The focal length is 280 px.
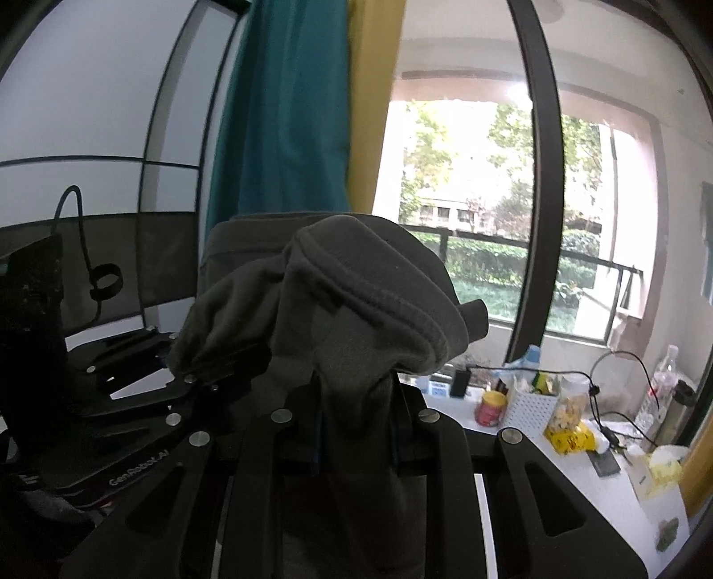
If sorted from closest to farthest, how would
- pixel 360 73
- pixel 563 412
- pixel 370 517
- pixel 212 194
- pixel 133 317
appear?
1. pixel 370 517
2. pixel 563 412
3. pixel 360 73
4. pixel 133 317
5. pixel 212 194

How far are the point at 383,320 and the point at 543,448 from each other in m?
0.551

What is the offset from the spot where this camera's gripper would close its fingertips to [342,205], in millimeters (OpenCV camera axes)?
(-23, -216, 421)

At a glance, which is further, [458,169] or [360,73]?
[458,169]

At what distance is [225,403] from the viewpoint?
0.107 meters

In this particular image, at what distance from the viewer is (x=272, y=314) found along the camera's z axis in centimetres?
11.7

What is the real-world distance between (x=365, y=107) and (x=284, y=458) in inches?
24.34

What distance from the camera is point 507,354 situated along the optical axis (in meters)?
0.592

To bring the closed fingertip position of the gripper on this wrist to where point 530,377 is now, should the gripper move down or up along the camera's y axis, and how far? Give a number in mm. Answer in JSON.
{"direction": "down", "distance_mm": 136}

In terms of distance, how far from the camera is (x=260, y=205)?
72.8 centimetres

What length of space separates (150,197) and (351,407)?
71.3cm

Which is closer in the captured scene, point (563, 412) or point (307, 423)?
point (307, 423)

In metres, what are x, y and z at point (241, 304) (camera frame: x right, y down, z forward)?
(-0.049, 0.006, 0.114)

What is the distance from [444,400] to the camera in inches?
21.43

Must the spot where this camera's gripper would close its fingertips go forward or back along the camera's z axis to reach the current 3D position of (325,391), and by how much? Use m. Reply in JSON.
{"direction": "back", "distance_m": 0.043}

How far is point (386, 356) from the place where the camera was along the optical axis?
8.7cm

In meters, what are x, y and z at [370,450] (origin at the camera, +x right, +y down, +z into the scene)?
(0.005, 0.048, 0.073)

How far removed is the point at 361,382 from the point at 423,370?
1.00 inches

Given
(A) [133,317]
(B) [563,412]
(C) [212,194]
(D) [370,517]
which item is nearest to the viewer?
(D) [370,517]

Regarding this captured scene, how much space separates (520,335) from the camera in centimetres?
54.0

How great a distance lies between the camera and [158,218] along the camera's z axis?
0.552 metres

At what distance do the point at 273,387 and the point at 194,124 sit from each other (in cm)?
78.6

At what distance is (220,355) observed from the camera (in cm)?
11.2

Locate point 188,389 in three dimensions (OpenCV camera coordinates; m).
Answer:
(-0.066, 0.039, 0.091)

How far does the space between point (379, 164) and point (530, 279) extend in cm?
41.9

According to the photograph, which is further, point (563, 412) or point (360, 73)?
point (360, 73)

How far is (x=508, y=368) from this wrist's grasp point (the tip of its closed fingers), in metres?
0.503
